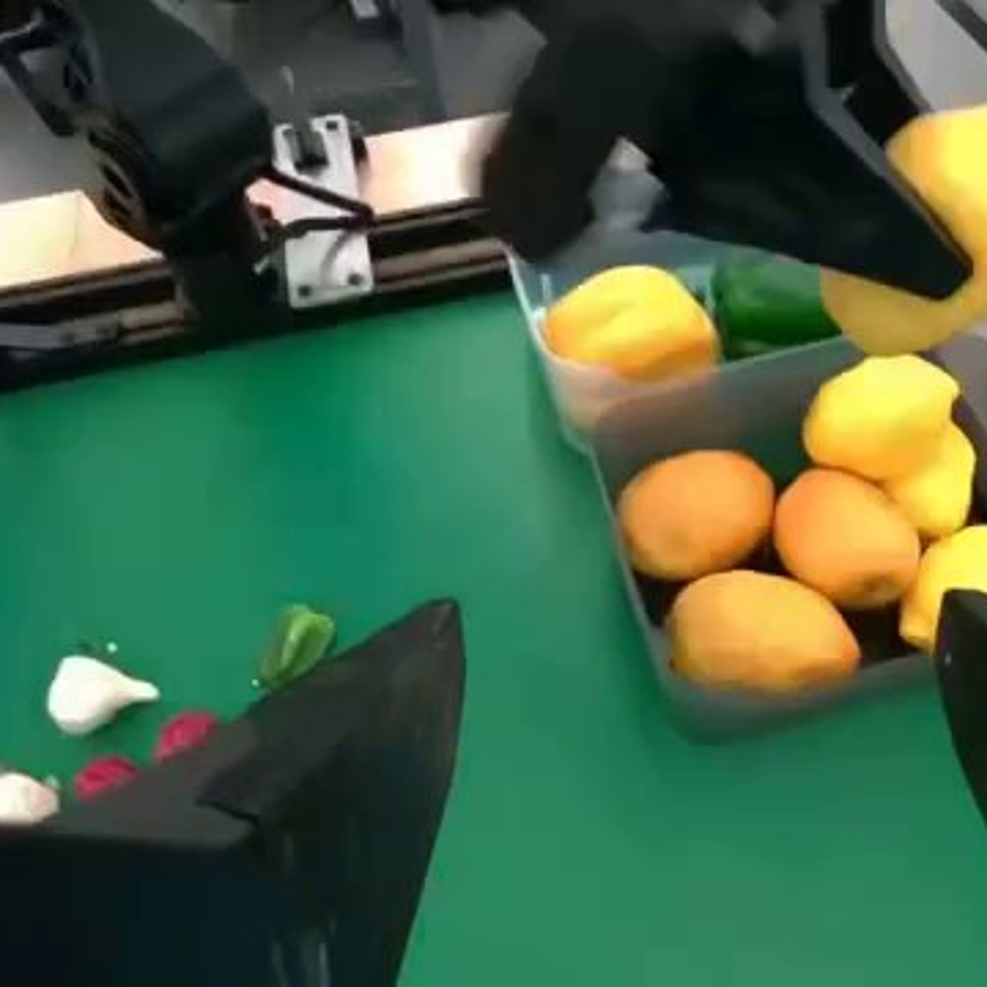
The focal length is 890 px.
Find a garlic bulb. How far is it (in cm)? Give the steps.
Position in the image: (91, 689)
Edge pixels: (85, 732), (113, 670)
Size in pixels = sqrt((113 - 85)^2 + (732 - 670)^2) = 68 px
Physical size ≈ 2.9 cm
Distance from the camera = focal length * physical size / size in pixels = 890 * 2.9 / 68 = 38.0 cm
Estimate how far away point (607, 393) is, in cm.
42.6
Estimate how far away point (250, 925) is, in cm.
5.7
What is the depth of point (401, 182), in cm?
62.4
